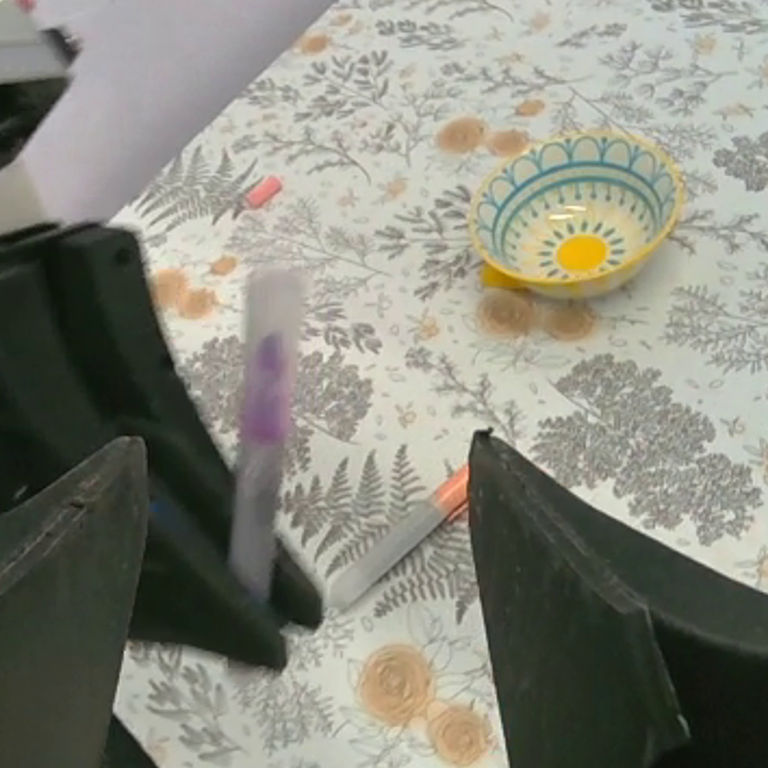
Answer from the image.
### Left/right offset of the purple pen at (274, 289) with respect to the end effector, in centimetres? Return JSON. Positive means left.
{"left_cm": 0.8}

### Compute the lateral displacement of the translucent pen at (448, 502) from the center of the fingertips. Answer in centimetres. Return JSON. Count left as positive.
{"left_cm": -7.3}

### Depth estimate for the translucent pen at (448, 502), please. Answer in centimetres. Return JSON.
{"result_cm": 46.3}

